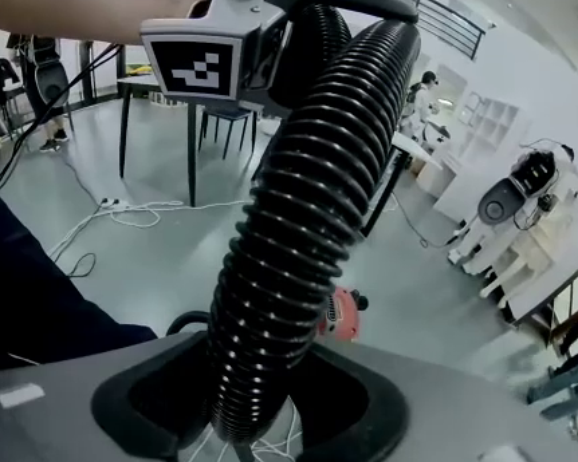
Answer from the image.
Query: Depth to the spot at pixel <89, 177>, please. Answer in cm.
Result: 110.1 cm
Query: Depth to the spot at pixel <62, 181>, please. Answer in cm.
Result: 96.8 cm
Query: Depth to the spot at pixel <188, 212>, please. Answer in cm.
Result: 120.8 cm
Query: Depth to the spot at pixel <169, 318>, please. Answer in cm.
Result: 73.8 cm
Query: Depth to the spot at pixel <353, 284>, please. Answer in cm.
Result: 125.1 cm
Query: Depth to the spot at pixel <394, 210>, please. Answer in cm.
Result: 223.8 cm
